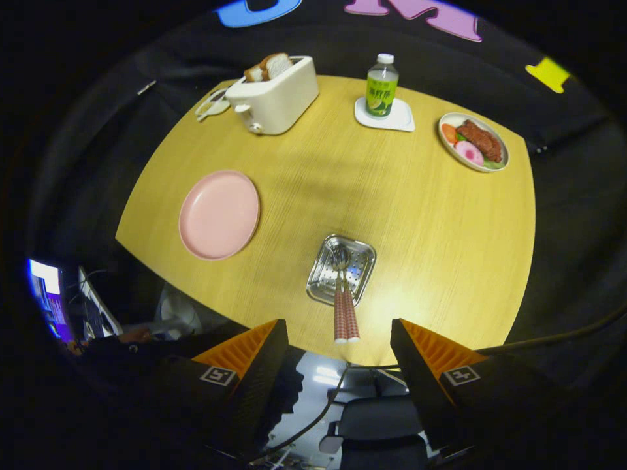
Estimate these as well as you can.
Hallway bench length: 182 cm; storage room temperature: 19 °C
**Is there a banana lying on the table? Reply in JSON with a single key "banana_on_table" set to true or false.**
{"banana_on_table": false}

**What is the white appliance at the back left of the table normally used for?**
Toasting bread

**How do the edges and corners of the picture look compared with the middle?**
Much darker, with heavy vignetting

**Looking at this photo, what's the depth of the spot at <465, 205>? Reply in plain English.**
Around 12.9 inches.

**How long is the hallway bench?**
182 cm

